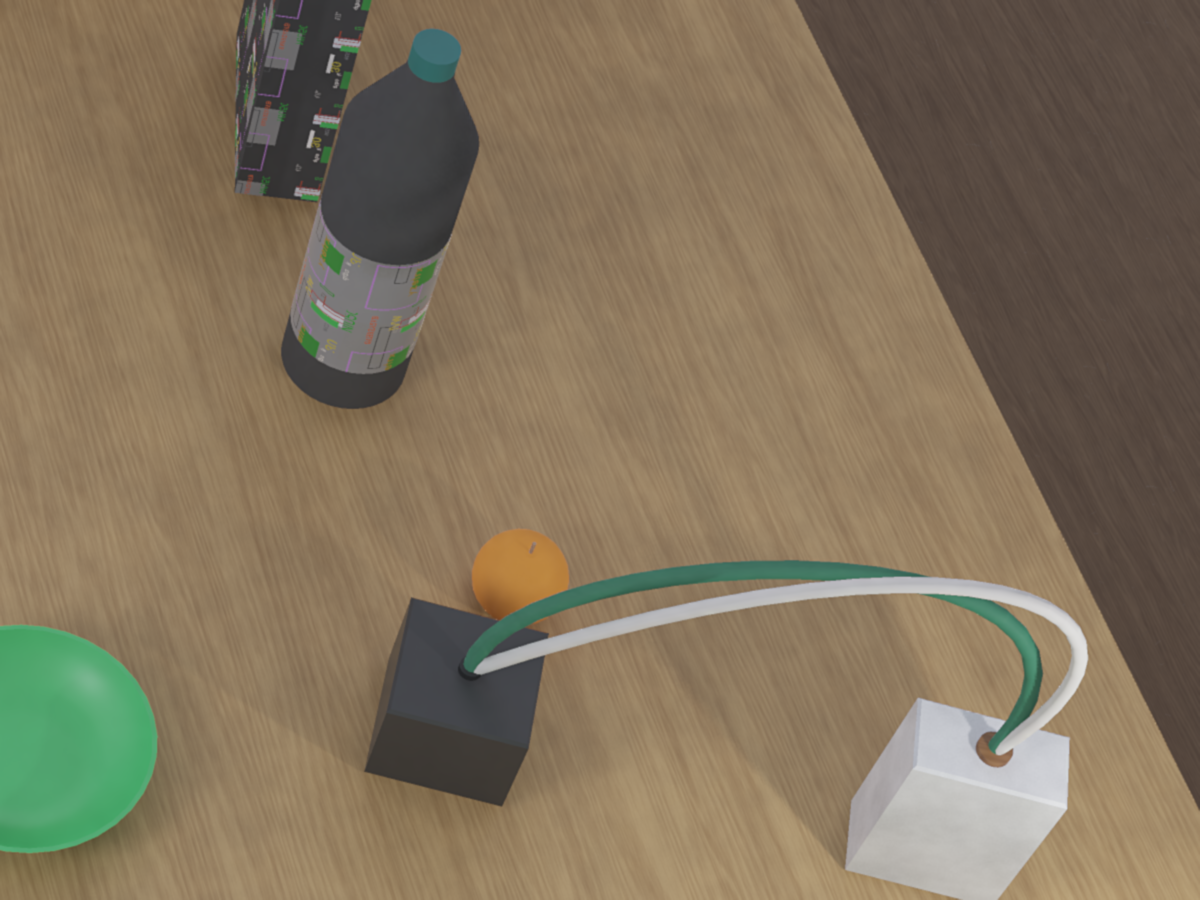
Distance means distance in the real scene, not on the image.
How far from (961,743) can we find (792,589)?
180mm

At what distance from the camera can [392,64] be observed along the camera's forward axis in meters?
2.175

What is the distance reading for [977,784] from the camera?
175.5cm

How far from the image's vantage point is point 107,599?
72.11 inches

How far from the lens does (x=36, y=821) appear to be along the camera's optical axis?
67.79 inches

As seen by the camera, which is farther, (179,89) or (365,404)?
(179,89)

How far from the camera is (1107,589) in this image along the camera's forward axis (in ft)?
10.400

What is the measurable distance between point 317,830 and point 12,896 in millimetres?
190

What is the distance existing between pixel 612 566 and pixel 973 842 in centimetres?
31.5

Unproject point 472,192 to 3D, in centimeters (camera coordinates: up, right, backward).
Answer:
(18.9, -9.4, -211.9)

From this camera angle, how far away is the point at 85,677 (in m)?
1.773

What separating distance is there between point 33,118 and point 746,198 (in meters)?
0.533

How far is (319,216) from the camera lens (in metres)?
1.867

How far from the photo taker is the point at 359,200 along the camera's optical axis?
5.952 ft

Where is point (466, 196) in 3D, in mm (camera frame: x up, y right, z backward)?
(186, -98, -2115)

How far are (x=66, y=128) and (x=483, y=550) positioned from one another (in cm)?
46.0

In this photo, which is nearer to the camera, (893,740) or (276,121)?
(893,740)

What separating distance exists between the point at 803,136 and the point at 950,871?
657mm

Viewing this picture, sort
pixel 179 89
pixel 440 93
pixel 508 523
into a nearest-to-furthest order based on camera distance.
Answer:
pixel 440 93 < pixel 508 523 < pixel 179 89

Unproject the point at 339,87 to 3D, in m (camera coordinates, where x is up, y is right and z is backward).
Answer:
(0.249, -0.179, -1.979)

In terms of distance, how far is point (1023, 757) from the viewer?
177.4cm

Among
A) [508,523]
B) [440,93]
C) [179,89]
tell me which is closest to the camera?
[440,93]
